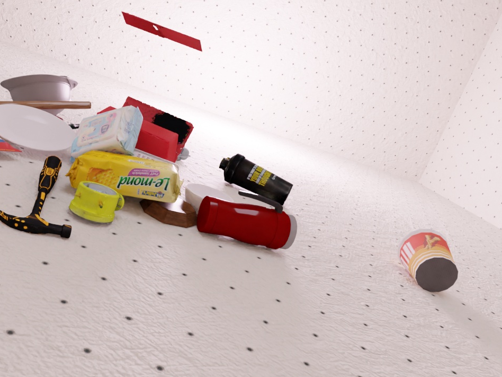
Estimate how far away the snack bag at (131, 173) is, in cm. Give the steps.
Edges: (70, 166), (181, 184)
Real size across the view ≈ 23.6 cm
Size in the image = √((181 - 70)² + (184 - 166)²) = 112 px
Focal length ≈ 490 px
Distance = focal length × real size / size in the image = 490 × 23.6 / 112 = 103.2 cm
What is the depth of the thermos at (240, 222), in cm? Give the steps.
Edges: (198, 212), (296, 234)
Real size across the view ≈ 21.1 cm
Size in the image = √((296 - 198)² + (234 - 212)²) = 100 px
Distance = focal length × real size / size in the image = 490 × 21.1 / 100 = 103.4 cm
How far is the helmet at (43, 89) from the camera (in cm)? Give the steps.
Edges: (0, 84), (77, 84)
Real size across the view ≈ 22.7 cm
Size in the image = 77 - 0 = 77 px
Distance = focal length × real size / size in the image = 490 × 22.7 / 77 = 144.5 cm
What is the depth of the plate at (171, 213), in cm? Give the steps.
Edges: (143, 211), (195, 211)
Real size across the view ≈ 11.1 cm
Size in the image = 195 - 143 = 52 px
Distance = focal length × real size / size in the image = 490 × 11.1 / 52 = 104.6 cm
